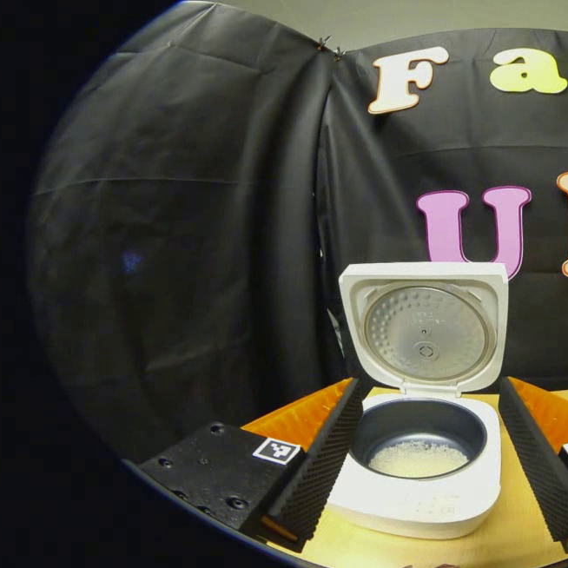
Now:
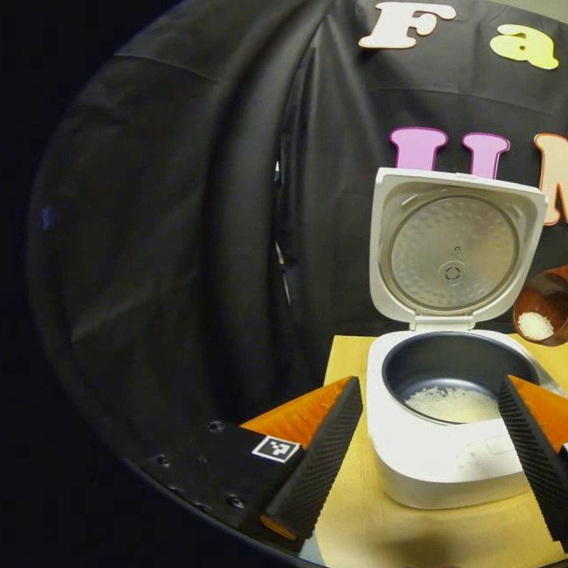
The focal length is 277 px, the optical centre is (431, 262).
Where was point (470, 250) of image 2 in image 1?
[436, 332]
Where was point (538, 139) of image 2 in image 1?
[561, 180]
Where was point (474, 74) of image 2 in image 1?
[481, 119]
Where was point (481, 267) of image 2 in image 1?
[453, 347]
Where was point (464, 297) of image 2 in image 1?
[444, 370]
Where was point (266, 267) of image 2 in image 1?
[315, 329]
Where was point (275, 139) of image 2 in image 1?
[312, 221]
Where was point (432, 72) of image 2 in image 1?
[439, 128]
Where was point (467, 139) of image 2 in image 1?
[487, 196]
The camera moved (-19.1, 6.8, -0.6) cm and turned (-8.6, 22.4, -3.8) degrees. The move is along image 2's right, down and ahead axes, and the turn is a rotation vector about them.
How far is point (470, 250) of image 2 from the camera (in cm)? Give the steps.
Same point in image 1: (436, 332)
Lens distortion: too large to triangulate
Depth ≈ 36.0 cm
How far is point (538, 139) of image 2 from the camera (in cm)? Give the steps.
Same point in image 1: (561, 180)
Lens distortion: too large to triangulate
Depth ≈ 62.7 cm
